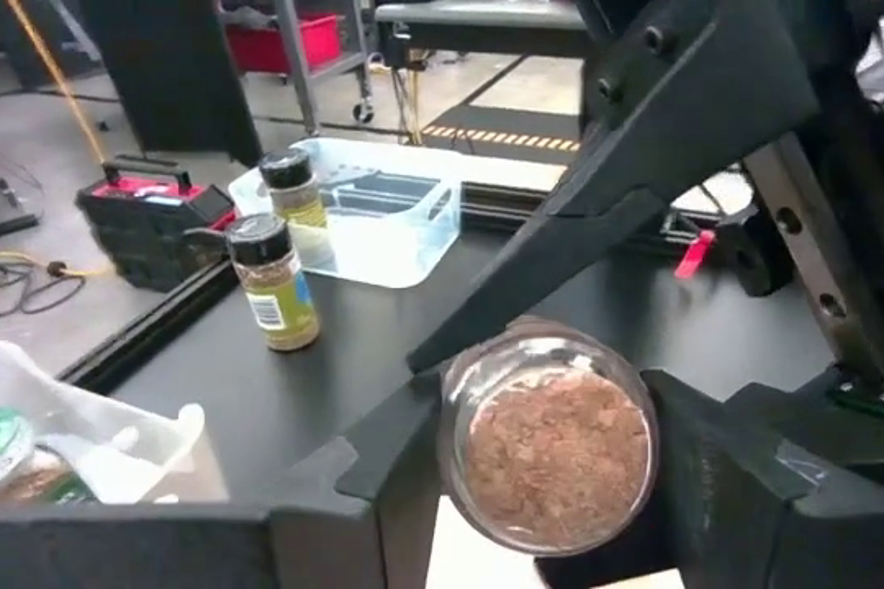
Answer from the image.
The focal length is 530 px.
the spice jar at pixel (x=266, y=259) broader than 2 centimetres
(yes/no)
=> Yes.
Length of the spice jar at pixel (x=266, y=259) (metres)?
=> In real life, the spice jar at pixel (x=266, y=259) is about 0.108 metres long.
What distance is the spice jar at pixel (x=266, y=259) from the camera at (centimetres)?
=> The camera is separated from the spice jar at pixel (x=266, y=259) by 37.8 centimetres.
